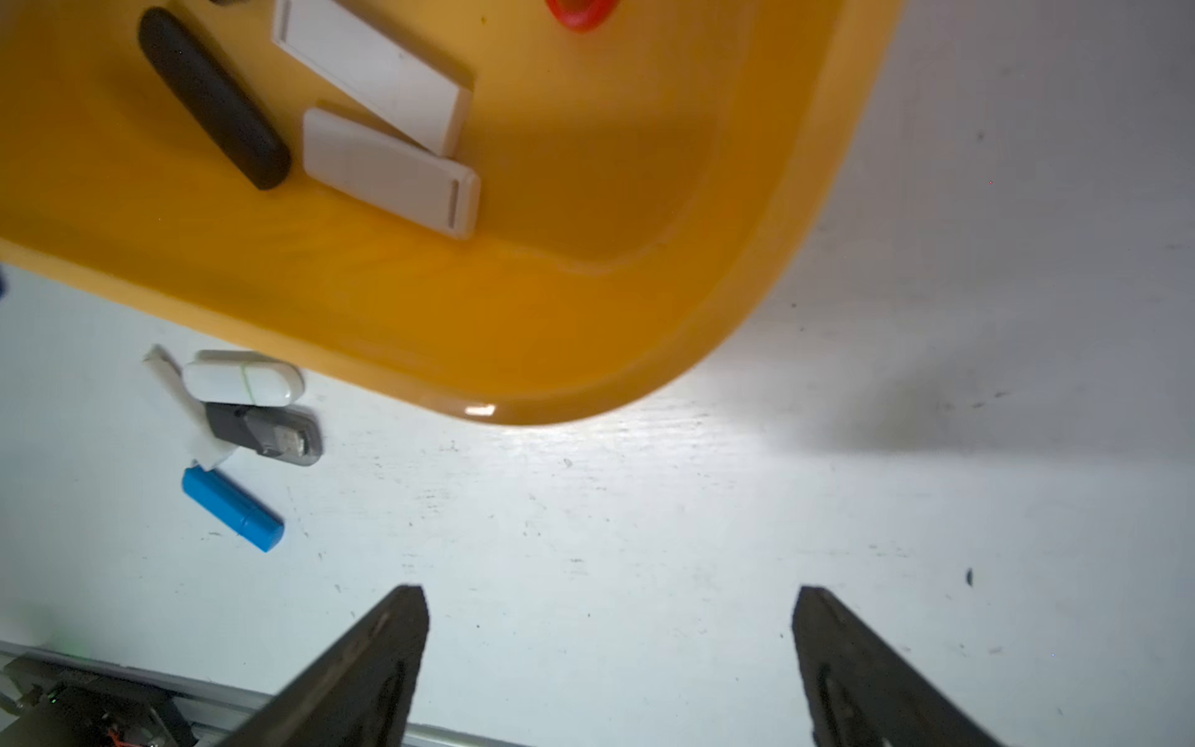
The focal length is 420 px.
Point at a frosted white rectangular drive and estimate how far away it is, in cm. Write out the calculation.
Location: (325, 37)
Endpoints: (351, 96), (389, 39)
Apparent size = √((389 - 351)² + (96 - 39)²) = 69 px
Physical size ≈ 1.8 cm
Distance from the camera = focal length × physical size / apparent size = 420 × 1.8 / 69 = 11.0 cm
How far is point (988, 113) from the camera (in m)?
0.092
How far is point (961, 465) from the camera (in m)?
0.117
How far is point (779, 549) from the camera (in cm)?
14.0
